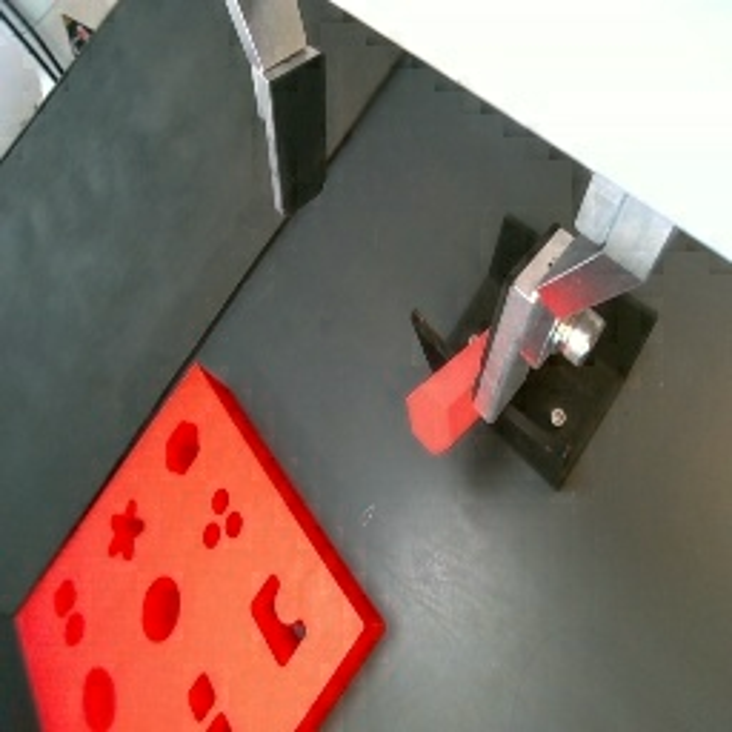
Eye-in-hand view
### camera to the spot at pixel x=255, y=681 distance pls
11.8 in.

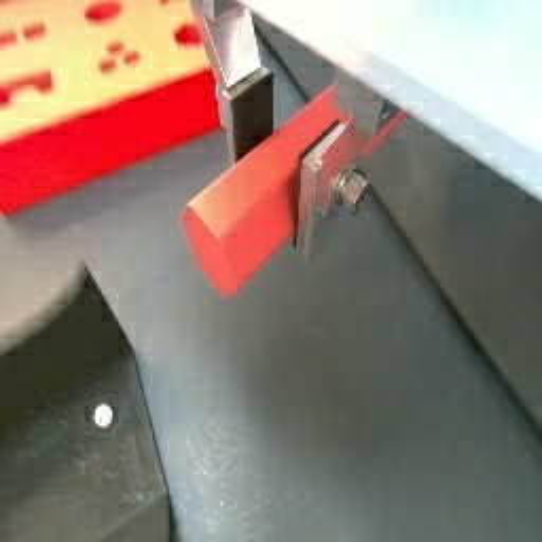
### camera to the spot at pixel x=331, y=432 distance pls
7.8 in.

